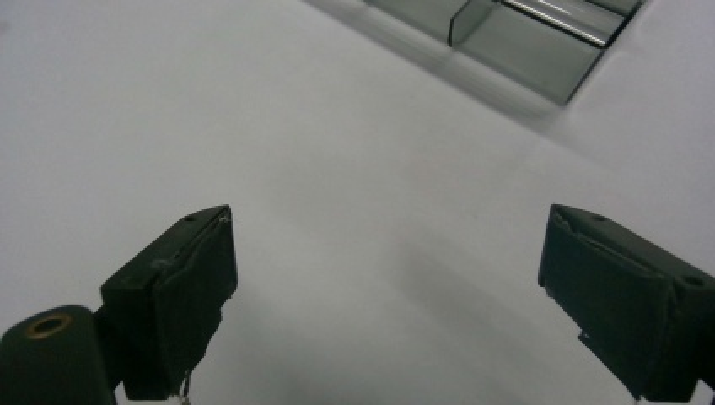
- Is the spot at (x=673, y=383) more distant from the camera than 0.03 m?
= Yes
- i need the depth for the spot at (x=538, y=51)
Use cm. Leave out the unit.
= 18.3
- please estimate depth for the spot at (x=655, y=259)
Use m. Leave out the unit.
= 0.066
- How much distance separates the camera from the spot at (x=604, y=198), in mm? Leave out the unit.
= 154
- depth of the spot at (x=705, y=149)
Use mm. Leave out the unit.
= 157
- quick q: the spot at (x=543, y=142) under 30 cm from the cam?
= Yes
